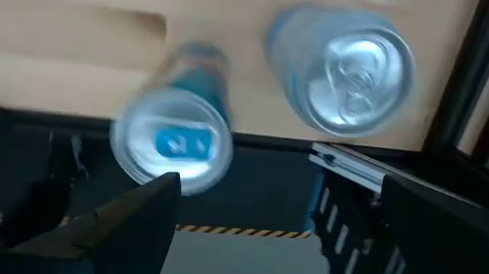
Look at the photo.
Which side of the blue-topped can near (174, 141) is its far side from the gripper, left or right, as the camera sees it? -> Left
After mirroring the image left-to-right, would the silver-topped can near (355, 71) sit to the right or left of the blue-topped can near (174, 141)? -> Left
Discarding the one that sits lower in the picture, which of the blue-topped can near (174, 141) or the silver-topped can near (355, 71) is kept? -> The silver-topped can
